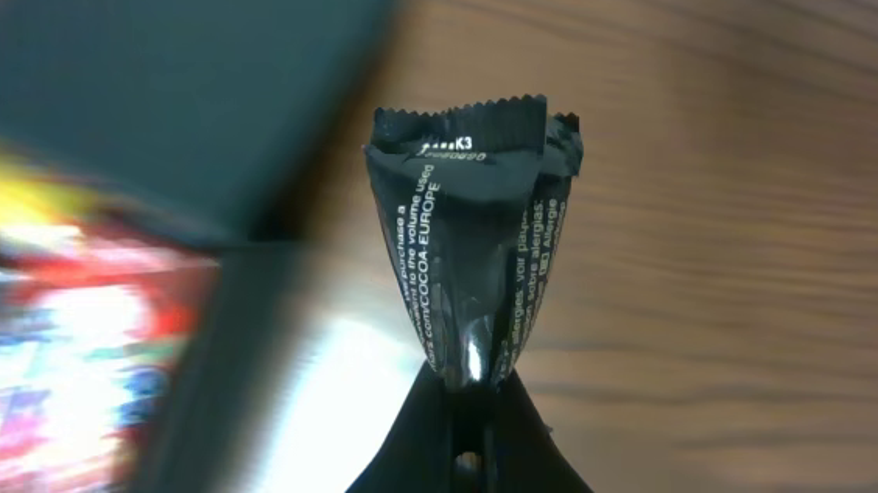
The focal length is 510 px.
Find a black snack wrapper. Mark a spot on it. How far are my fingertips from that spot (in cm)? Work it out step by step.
Where the fingertips would meet: at (465, 396), depth: about 9.5 cm
Black snack wrapper: at (474, 165), depth: about 8.3 cm
Forward = object depth - fingertip depth = 8.3 - 9.5 = -1.2 cm
Right of the fingertips: about 0.1 cm
Down from the fingertips: about -4.2 cm
Total distance = sqrt(forward^2 + right^2 + down^2) = sqrt((-1.2)^2 + 0.1^2 + (-4.2)^2) = 4.4 cm
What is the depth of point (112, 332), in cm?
20.7
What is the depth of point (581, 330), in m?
0.256
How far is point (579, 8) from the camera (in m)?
0.260
